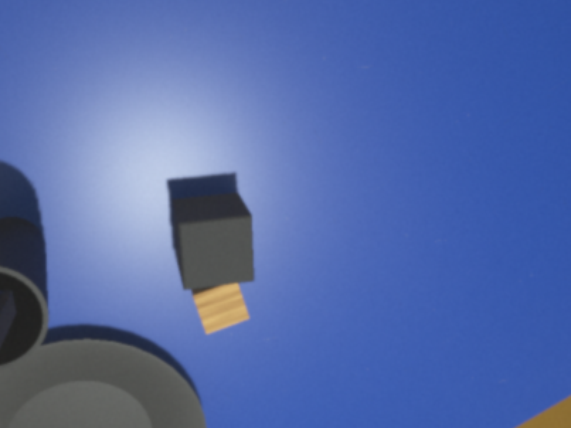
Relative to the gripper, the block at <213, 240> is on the left.
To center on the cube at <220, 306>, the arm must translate left.
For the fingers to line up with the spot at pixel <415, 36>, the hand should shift 11.3 cm to the right.
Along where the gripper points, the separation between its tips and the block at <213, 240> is 26.2 cm.
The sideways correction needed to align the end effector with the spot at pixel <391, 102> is 9.8 cm to the right.
